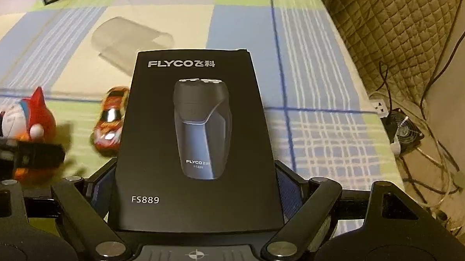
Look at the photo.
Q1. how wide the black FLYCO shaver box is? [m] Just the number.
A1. 0.069

